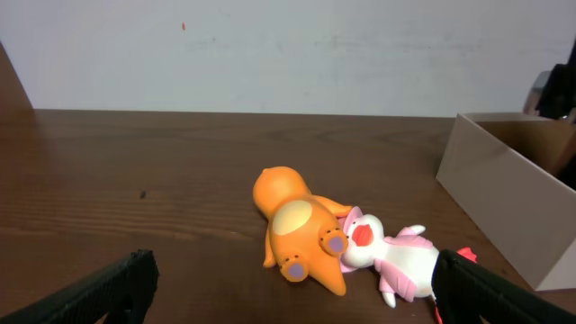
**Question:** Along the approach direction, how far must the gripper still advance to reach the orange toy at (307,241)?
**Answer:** 4.7 in

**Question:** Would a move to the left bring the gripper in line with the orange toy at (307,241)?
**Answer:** no

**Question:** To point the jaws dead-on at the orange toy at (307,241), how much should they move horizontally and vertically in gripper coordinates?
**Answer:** 0.6 in to the right; 3.8 in down

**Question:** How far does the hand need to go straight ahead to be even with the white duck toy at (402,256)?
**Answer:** 4.9 in

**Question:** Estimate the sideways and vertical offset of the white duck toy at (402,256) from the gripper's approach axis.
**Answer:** 3.9 in to the right; 4.5 in down

